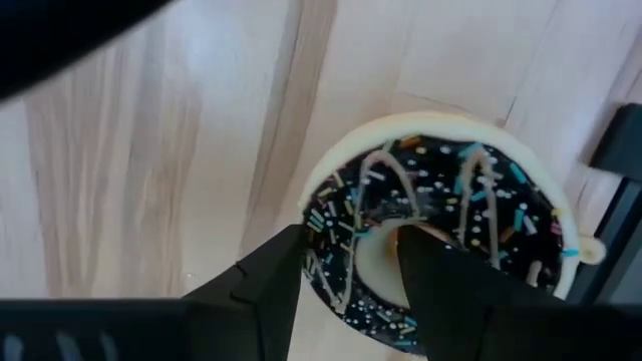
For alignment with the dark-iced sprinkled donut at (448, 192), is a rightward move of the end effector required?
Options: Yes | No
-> Yes
